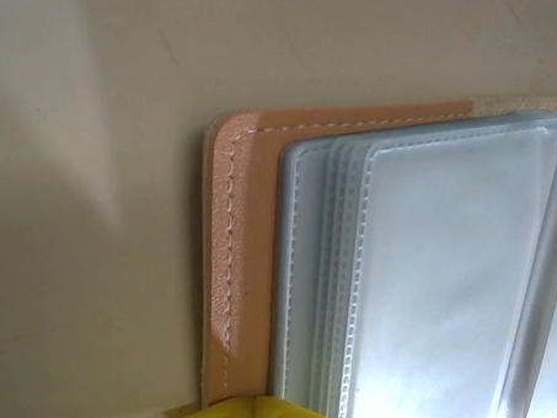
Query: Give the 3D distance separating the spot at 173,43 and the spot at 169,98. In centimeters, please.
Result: 0.7 cm
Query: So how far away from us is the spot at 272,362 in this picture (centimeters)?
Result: 8.5 cm
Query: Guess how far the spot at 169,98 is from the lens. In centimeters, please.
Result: 6.9 cm
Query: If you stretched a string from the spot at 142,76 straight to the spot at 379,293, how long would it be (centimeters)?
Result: 5.3 cm
